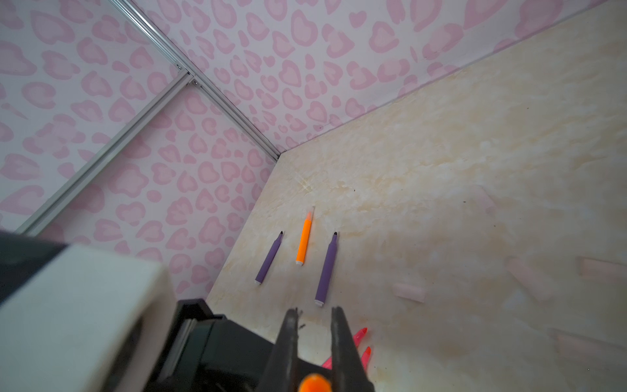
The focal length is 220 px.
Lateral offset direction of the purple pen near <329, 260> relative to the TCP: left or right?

Right, that's it.

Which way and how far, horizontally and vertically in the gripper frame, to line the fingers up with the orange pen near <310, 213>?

It's 0.2cm right and 17.2cm down in the gripper's frame.

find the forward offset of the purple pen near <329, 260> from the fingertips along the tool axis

That'd be 23.2cm.

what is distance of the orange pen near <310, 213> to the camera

Maybe 50.7cm.

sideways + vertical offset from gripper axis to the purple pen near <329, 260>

Shift 3.5cm right and 17.7cm down.

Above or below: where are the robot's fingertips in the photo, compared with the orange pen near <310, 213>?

In the photo, the robot's fingertips are below the orange pen near <310, 213>.

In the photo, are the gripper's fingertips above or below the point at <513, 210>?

The gripper's fingertips appear below the point at <513, 210> in the photo.

